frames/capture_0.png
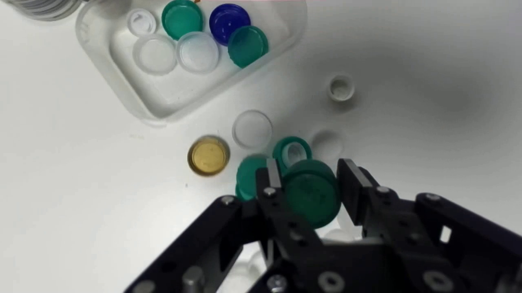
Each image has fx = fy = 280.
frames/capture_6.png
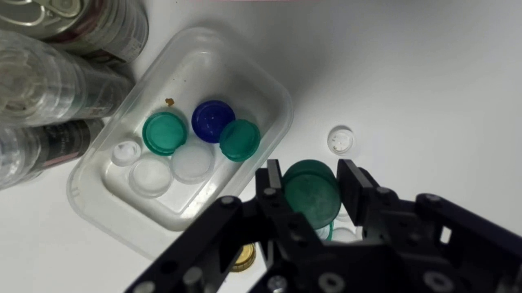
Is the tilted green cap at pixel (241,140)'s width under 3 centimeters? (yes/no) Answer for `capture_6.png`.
no
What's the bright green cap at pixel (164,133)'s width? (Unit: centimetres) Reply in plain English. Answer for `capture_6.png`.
Close to 4.0 centimeters.
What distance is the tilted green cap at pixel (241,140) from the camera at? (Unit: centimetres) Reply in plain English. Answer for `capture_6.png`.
That's 26.1 centimeters.
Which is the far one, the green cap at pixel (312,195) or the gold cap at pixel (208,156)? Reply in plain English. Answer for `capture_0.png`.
The gold cap is the more distant one.
